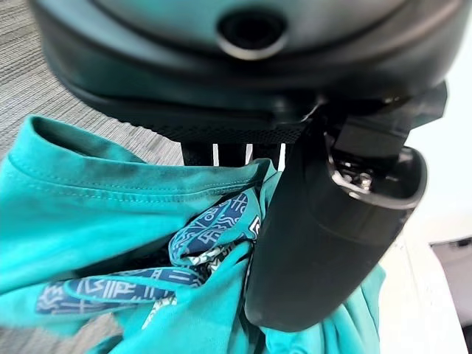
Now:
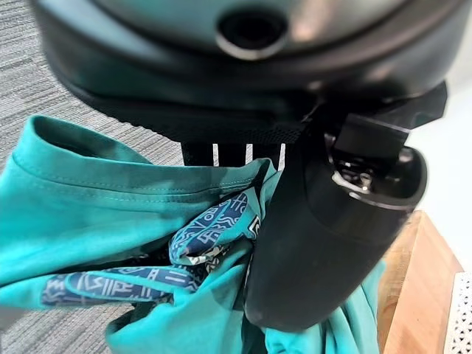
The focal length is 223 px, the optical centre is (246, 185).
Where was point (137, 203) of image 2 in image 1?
moved
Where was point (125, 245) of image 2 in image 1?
moved
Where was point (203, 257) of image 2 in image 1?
moved
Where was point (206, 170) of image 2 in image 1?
moved
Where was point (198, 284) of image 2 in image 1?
moved
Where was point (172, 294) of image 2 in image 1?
moved
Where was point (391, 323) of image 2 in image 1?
hidden
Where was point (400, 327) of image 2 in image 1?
hidden
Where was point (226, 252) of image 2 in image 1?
moved
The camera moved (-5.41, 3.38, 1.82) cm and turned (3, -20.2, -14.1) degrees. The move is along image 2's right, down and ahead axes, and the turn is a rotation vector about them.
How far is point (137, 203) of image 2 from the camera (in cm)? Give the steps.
Match in image 1: it moved, so can't triangulate
Estimated depth ≈ 8.8 cm
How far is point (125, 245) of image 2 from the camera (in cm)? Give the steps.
Match in image 1: it moved, so can't triangulate
Estimated depth ≈ 8.7 cm
